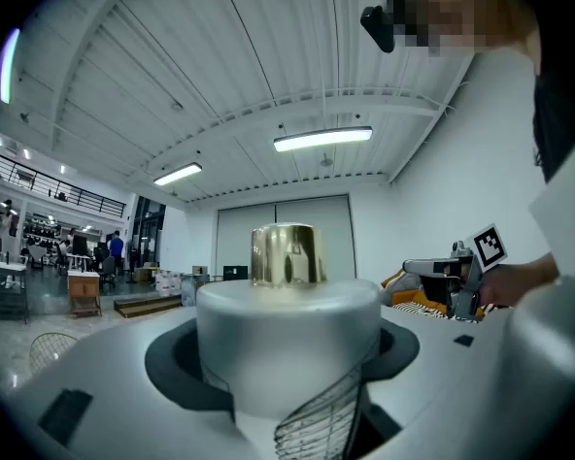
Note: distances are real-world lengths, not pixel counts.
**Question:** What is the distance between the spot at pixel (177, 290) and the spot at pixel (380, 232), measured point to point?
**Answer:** 531.0 cm

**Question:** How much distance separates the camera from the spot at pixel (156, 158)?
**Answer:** 195.8 cm

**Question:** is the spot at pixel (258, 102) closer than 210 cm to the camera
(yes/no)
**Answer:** yes

